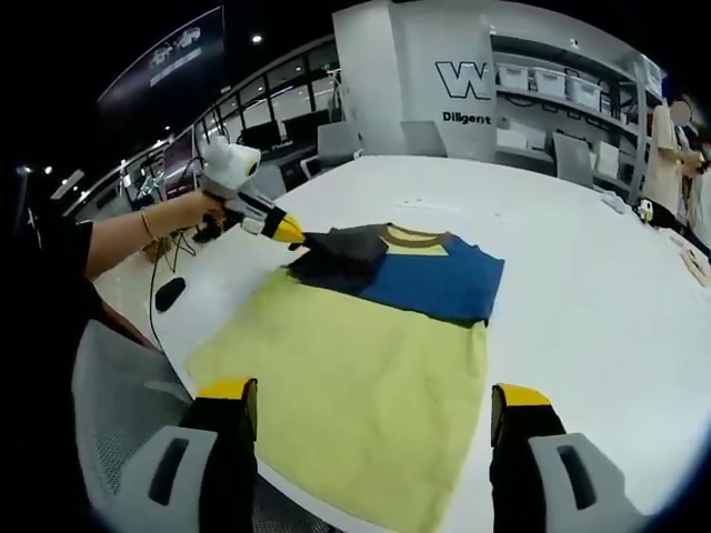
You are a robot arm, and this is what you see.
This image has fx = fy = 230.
<question>What's nearer the camera in this picture, the spot at (289, 84) or the shirt at (356, 379)?</question>
<answer>the shirt at (356, 379)</answer>
<question>which of the spot at (560, 259) and the spot at (168, 287) does the camera see from farther away</question>
<answer>the spot at (168, 287)</answer>
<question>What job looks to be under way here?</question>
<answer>Folding a shirt</answer>
<question>Under 46 centimetres from the camera, the spot at (179, 359)? True or false?</question>
<answer>true</answer>
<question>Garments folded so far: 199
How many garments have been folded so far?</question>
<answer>199 garments</answer>
<question>Is the spot at (492, 199) at less than 100 centimetres from the camera? True or false?</question>
<answer>true</answer>
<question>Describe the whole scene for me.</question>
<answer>A yellow, blue and dark shirt lies on a large white table, with one side being handled by a yellow-tipped gripper that a person is holding. Two more yellow-tipped gripper jaws show at the bottom of the view. Behind the table are office chairs, shelves with white bins, and a white wall with a big W and the word Diligent.</answer>
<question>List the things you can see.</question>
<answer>I can see a multicoloured shirt, a white table, yellow-tipped grippers, a person's arm, chairs, shelves with white bins, and a wall with lettering.</answer>
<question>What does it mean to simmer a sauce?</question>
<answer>Cook it gently just below boiling</answer>
